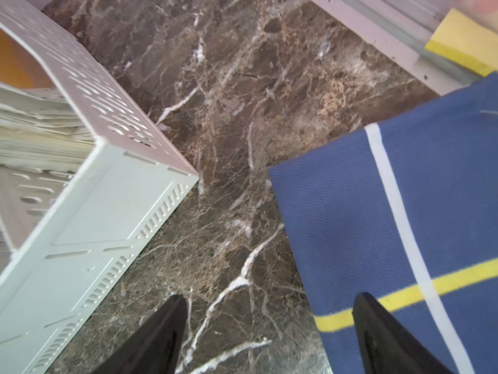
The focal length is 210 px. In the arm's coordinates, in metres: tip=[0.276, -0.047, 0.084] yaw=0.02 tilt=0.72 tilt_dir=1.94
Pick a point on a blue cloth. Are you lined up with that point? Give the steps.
Blue cloth: pixel (482, 186)
Where the gripper would land if it went straight down: (294, 276)
Gap right in the image: about 0.118 m
Gap up in the image: about 0.058 m
Image right, in the arm's axes = (cos(yaw), sin(yaw)) = (cos(0.02), sin(0.02)) = (1.000, 0.020)
Image up, in the arm's axes = (-sin(yaw), cos(yaw)) = (-0.020, 1.000)
Move = gap right * image right + gap up * image up = 0.118 * (1.000, 0.020) + 0.058 * (-0.020, 1.000) = (0.117, 0.060) m
Target = tip + move = (0.276, -0.047) + (0.117, 0.060) = (0.393, 0.013) m
Distance to move = sqrt(0.117^2 + 0.060^2) = 0.131 m
Lined up (within 0.02 m)? 0.131 >= 0.02, so no
